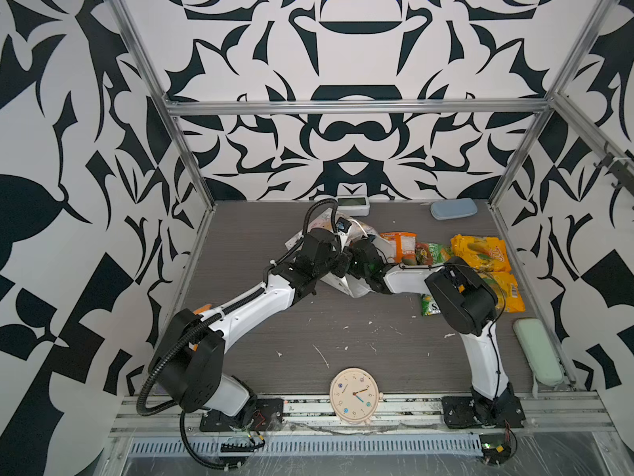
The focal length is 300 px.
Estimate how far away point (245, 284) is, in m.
0.567
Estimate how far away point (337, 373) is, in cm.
78.6
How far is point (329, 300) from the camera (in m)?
0.963
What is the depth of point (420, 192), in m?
1.248
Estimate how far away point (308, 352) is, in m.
0.858
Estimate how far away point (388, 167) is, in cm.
116.5
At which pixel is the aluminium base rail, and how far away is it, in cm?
(554, 423), 73.8 cm
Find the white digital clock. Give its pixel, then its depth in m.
(358, 204), 1.253 m
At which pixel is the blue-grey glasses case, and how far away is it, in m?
(440, 210), 1.175 m
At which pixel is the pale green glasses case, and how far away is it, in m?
(544, 358), 0.813 m
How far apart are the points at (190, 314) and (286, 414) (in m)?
0.463
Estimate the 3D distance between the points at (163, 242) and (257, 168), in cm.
42.3
